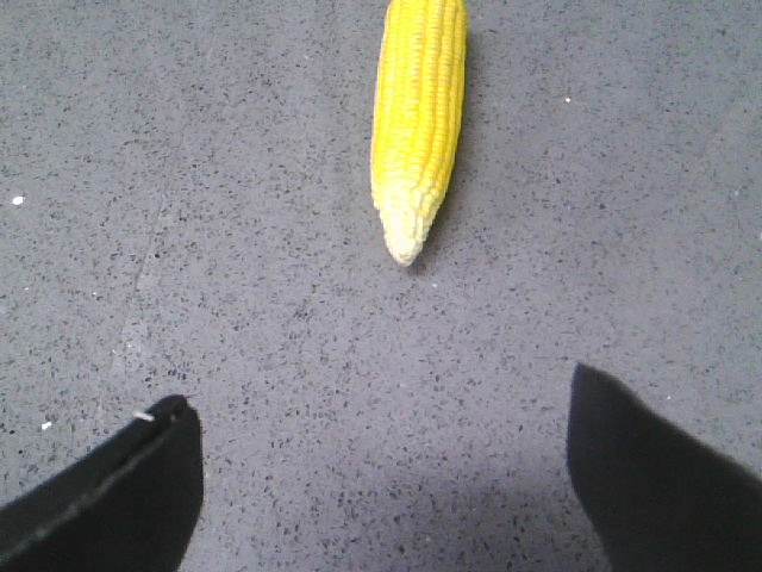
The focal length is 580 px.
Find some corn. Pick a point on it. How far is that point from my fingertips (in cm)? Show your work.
Where the fingertips would meet: at (392, 433), depth ≈ 11.7 cm
Corn: at (422, 62), depth ≈ 31.0 cm
Ahead = object depth − fingertip depth = 31.0 − 11.7 = 19.3 cm
Right of the fingertips ≈ 2.1 cm
Down from the fingertips ≈ -14.2 cm
Total distance = √(ahead² + right² + down²) = √(19.3² + 2.1² + (-14.2)²) = 24.1 cm
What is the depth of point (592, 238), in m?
0.305
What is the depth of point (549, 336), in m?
0.277
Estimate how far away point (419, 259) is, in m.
0.300
